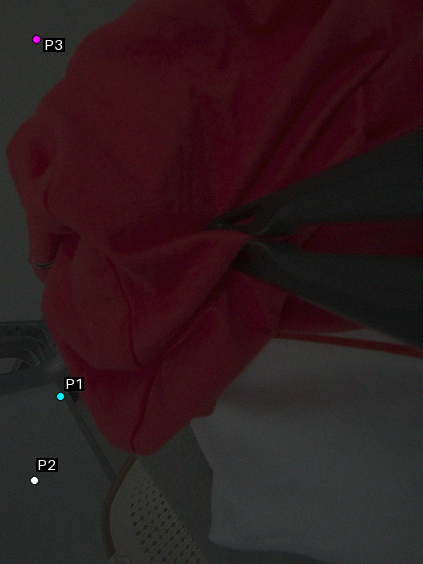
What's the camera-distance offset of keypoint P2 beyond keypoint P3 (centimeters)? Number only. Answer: 12.6
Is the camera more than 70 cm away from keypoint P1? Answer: No.
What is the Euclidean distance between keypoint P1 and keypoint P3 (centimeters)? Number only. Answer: 55.5
